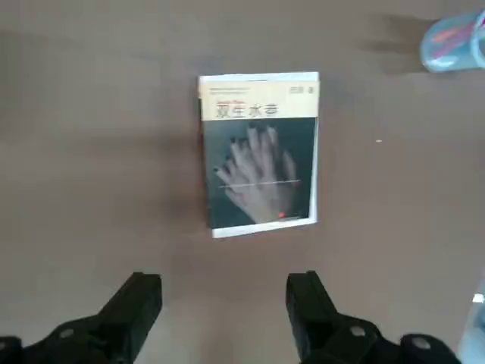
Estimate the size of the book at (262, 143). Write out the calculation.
Actual span ≈ 23.5 cm
Opposite edges: (258, 74), (268, 229)
Apparent span = √((268 - 258)² + (229 - 74)²) = 155 px
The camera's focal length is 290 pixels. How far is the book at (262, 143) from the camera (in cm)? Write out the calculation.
Distance = focal length · actual span / apparent span = 290 · 23.5 / 155 = 44.0 cm
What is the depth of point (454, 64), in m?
0.473
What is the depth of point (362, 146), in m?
0.525
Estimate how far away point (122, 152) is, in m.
0.429
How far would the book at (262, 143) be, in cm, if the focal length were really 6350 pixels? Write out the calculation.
Distance = focal length · actual span / apparent span = 6350 · 23.5 / 155 = 962.7 cm
